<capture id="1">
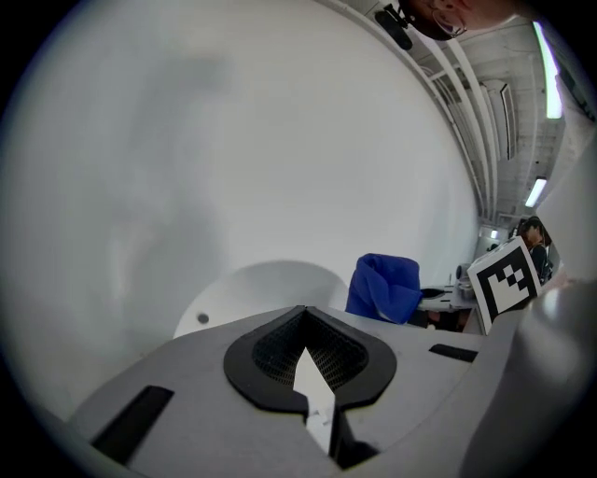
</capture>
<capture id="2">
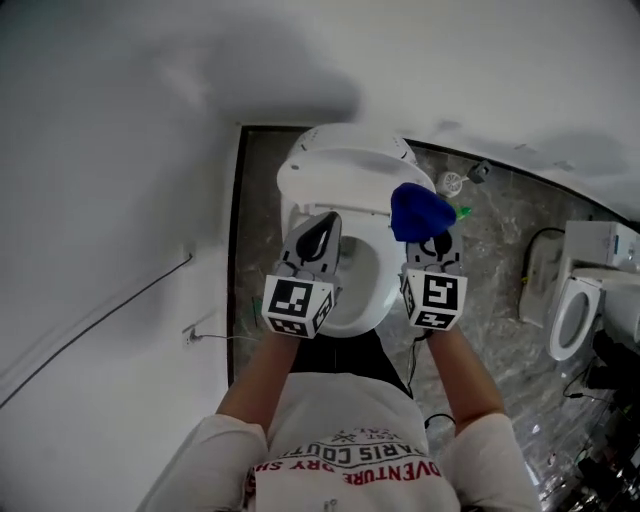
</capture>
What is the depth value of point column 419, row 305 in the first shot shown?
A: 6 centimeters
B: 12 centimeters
B: 12 centimeters
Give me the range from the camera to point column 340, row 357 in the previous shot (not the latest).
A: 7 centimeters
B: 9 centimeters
A: 7 centimeters
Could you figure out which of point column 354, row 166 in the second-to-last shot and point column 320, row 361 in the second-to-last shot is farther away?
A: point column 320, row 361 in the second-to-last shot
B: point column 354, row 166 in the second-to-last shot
B: point column 354, row 166 in the second-to-last shot
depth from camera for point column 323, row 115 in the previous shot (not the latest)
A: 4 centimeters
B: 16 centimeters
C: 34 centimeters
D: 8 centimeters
C: 34 centimeters
